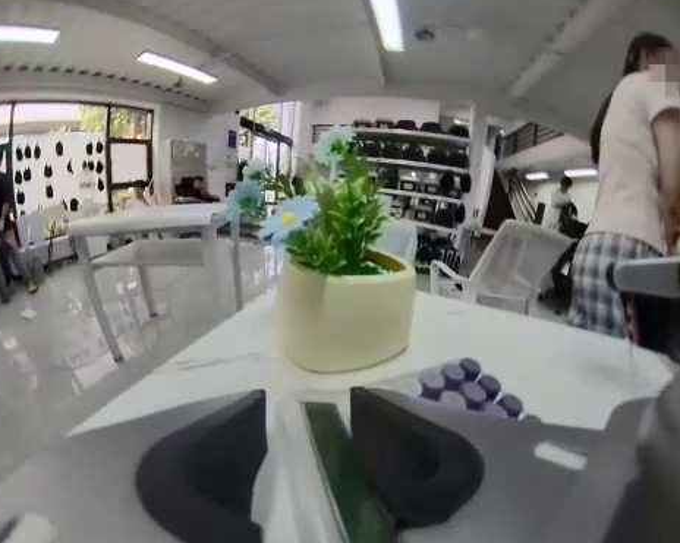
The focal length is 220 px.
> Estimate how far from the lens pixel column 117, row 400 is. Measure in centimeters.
11.0
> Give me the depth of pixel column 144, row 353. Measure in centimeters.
94.3
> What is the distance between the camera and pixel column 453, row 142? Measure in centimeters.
285.0
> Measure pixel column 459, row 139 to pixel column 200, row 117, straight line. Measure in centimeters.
508.7
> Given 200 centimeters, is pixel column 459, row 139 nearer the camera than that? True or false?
false
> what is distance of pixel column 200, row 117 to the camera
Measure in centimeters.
379.4
